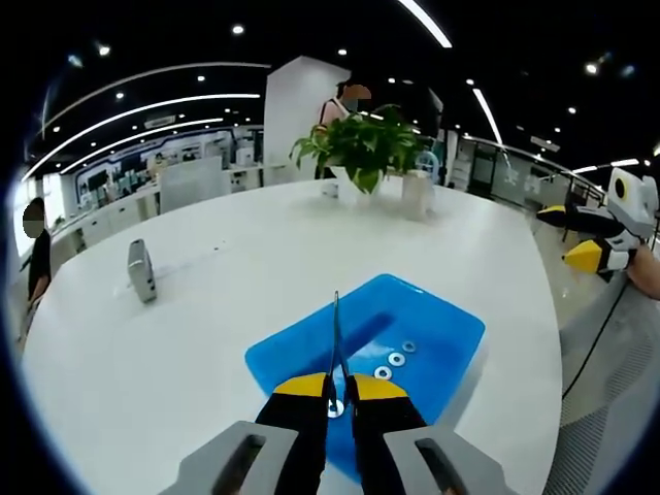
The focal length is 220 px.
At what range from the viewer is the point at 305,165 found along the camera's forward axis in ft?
8.348

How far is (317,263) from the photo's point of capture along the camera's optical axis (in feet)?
1.162

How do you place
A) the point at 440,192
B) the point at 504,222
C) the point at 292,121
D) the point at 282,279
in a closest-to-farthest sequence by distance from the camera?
the point at 282,279, the point at 504,222, the point at 440,192, the point at 292,121

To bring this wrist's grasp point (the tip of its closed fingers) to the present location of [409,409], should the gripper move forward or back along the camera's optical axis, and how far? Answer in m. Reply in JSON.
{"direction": "back", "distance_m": 0.048}

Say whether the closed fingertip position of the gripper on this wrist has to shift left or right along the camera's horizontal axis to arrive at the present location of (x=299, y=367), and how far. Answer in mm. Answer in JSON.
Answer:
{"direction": "left", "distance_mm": 41}

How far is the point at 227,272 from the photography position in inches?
12.40

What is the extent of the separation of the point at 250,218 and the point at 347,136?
0.350 meters

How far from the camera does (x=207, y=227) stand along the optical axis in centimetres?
49.4

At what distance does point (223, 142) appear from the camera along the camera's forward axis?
3538 millimetres

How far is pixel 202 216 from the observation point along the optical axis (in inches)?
23.01

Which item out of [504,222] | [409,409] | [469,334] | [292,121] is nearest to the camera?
[409,409]

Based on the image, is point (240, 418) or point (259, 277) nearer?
point (240, 418)

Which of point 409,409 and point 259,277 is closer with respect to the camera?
point 409,409

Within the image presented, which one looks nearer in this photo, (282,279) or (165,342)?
(165,342)

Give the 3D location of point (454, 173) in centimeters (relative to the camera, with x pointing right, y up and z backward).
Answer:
(292.0, 248.0, -476.5)

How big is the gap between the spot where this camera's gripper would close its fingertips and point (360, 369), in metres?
0.077

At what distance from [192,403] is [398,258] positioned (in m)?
0.373

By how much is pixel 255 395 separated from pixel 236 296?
0.150m

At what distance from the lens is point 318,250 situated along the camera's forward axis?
0.398 meters

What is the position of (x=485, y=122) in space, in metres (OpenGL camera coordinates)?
(3.488, 3.583, -3.551)

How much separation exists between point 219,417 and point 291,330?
0.104 metres

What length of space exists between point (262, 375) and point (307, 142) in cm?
63.8

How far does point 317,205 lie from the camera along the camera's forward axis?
26.37 inches

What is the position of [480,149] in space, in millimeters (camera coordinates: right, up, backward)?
(3434, 2989, -4029)

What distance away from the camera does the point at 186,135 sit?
3.015 metres

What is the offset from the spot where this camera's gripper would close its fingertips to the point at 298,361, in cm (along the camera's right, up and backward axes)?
(-4.1, -2.0, -5.5)

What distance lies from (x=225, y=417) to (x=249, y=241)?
0.354 meters
